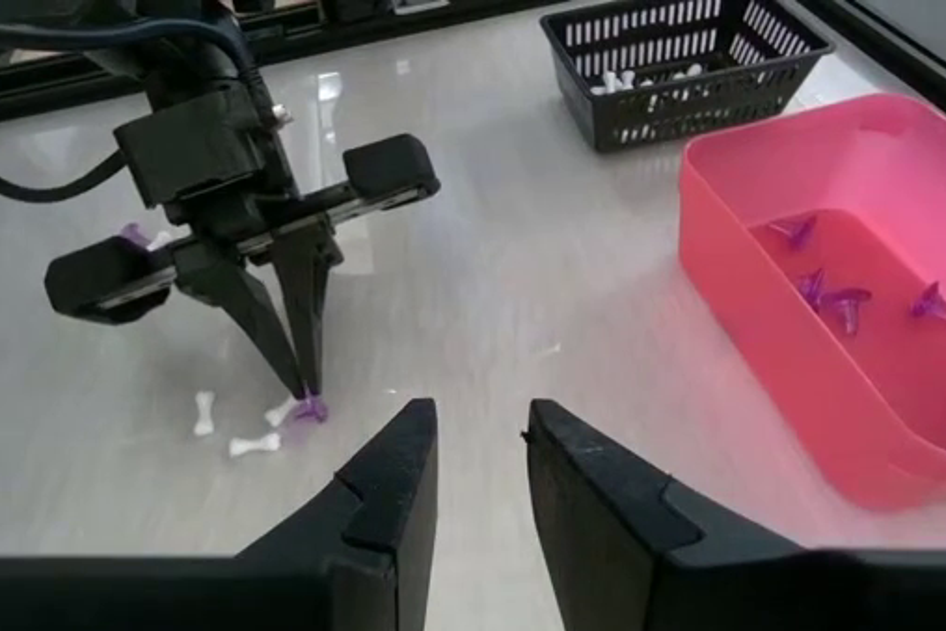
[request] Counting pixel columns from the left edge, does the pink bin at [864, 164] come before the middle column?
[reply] no
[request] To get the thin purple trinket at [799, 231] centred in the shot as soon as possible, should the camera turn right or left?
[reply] right
